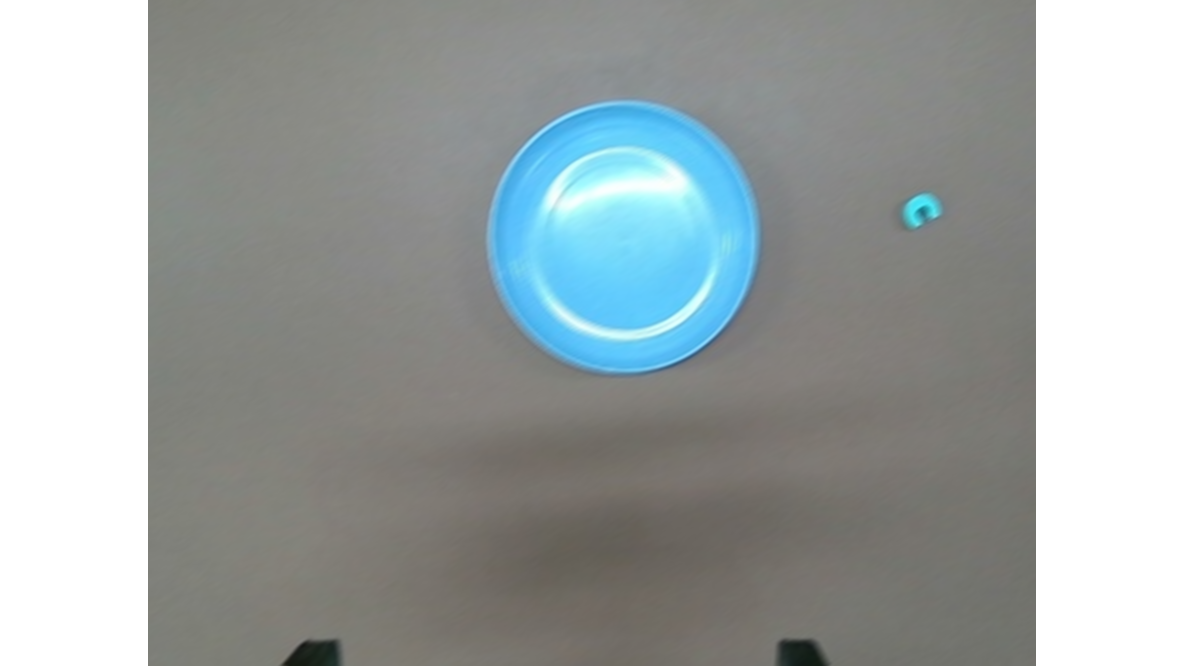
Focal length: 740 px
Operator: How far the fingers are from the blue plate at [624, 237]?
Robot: 43.2 centimetres.
